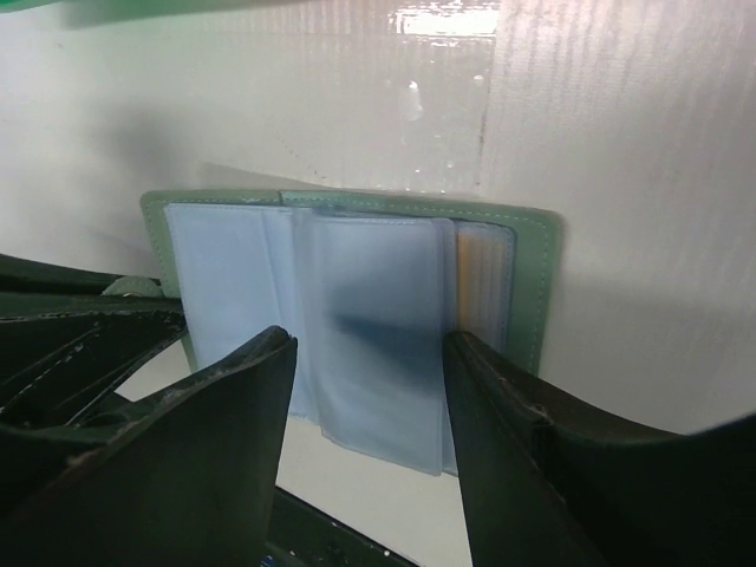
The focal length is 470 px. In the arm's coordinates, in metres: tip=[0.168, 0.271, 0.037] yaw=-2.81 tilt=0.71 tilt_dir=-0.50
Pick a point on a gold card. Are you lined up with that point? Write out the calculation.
Gold card: pixel (478, 274)
Going straight down, the gripper lands at: (389, 321)
Error right in the image ≈ 0.028 m
Error up in the image ≈ 0.020 m
Image right, in the arm's axes = (cos(yaw), sin(yaw)) = (cos(-2.81), sin(-2.81)) = (-0.946, -0.326)
Image up, in the arm's axes = (-sin(yaw), cos(yaw)) = (0.326, -0.946)
Move = error right × image right + error up × image up = 0.028 × (-0.946, -0.326) + 0.020 × (0.326, -0.946) = (-0.020, -0.028) m
Target = tip + move = (0.168, 0.271) + (-0.020, -0.028) = (0.148, 0.243) m
Length of the move = √((-0.020)² + (-0.028)²) = 0.034 m
Lined up (within 0.02 m)? 0.034 ≥ 0.02, so no
